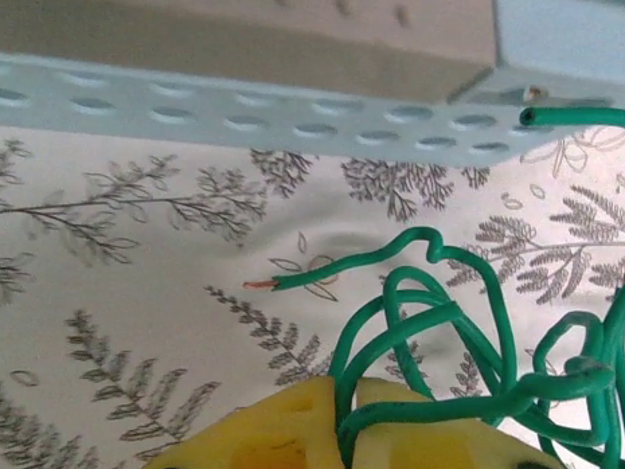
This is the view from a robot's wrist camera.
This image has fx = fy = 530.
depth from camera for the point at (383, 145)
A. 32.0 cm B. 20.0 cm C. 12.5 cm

C

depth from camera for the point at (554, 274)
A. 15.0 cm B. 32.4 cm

A

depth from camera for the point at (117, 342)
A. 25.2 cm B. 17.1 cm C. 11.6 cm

C

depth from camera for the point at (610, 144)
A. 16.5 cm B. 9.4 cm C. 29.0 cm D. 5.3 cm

A

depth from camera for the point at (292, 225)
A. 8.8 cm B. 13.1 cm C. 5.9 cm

B

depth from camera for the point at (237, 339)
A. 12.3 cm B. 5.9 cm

A

